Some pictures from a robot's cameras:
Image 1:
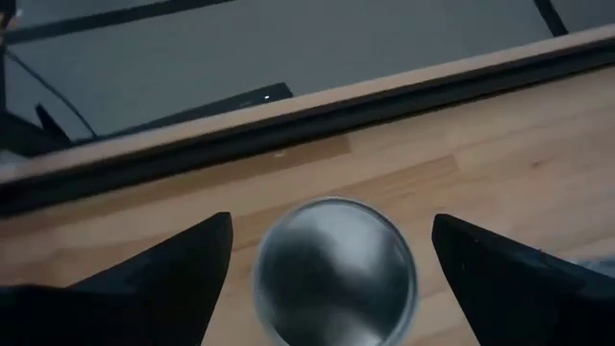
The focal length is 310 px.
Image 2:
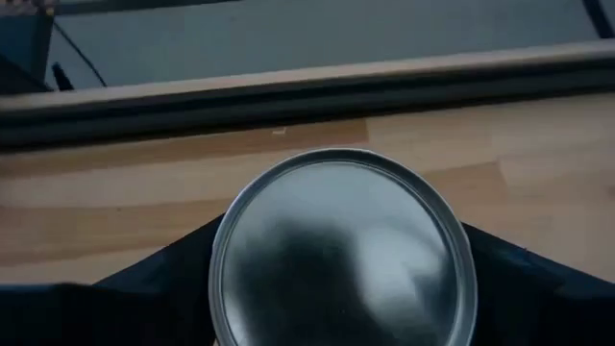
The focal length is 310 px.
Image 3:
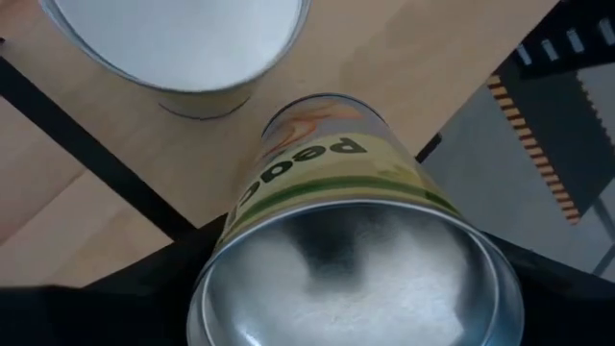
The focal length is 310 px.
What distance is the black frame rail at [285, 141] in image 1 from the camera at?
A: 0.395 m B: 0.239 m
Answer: B
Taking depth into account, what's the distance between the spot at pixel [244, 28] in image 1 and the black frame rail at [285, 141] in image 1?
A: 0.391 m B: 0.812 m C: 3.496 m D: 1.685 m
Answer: B
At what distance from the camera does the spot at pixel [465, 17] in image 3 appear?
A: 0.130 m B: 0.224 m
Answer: B
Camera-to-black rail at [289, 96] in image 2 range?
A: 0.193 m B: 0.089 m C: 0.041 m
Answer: A
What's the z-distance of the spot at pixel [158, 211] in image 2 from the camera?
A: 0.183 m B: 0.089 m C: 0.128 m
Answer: A
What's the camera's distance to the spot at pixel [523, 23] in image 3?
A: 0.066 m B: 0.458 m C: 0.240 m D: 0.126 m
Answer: C
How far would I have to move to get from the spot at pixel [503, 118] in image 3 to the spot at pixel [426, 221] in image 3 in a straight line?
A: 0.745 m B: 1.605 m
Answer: B
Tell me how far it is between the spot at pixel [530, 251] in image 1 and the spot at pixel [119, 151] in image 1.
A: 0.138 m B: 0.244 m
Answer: B
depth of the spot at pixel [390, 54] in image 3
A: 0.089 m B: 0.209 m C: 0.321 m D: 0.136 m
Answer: B
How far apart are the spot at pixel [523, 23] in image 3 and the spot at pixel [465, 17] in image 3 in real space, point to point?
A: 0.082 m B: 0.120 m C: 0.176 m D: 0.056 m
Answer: D
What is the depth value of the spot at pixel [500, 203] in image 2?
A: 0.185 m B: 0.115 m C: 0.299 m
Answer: A
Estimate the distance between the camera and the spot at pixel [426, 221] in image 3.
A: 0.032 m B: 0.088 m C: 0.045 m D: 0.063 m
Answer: B
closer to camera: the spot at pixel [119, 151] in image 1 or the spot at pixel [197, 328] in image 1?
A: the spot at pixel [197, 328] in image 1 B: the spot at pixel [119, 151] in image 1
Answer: A
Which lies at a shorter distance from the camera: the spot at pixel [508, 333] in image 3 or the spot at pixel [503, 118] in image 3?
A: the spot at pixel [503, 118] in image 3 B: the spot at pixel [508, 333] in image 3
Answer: B
